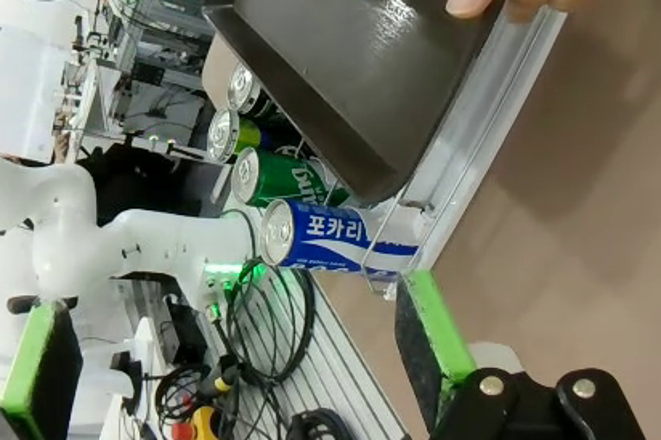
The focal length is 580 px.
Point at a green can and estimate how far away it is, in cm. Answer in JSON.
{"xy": [267, 177], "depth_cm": 49.6}
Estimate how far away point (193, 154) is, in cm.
310.6
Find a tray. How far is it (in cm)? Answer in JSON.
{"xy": [363, 61], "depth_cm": 38.1}
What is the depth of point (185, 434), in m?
1.01
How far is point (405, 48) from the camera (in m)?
0.34
